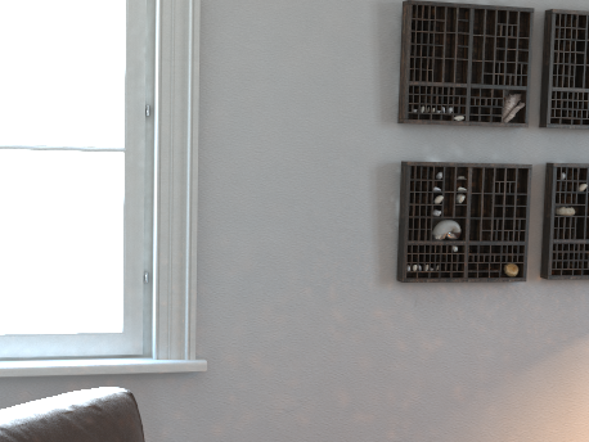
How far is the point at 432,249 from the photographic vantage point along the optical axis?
3.93 metres

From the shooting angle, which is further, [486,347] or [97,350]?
[486,347]

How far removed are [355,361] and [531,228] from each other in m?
0.80

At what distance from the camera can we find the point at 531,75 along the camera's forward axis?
406 cm

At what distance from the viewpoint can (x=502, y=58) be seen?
397 centimetres

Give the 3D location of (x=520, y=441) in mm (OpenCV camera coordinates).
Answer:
(812, 794, 4087)

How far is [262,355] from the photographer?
12.5ft

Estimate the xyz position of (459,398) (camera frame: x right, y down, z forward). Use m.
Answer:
(0.58, 0.63, 4.02)

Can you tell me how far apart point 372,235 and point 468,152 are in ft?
1.51

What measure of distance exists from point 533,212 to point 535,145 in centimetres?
24

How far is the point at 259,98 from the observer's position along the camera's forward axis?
3.79 meters

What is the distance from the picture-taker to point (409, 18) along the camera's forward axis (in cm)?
385

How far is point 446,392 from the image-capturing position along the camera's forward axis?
13.1 feet

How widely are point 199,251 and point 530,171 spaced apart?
3.90 ft

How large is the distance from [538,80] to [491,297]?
0.79m

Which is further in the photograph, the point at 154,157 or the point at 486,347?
the point at 486,347

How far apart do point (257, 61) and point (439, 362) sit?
122 centimetres

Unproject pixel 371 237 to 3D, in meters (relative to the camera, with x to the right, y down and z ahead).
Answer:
(0.26, 0.06, 3.91)

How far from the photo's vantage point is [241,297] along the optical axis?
3.80 meters

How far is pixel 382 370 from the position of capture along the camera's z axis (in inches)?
155
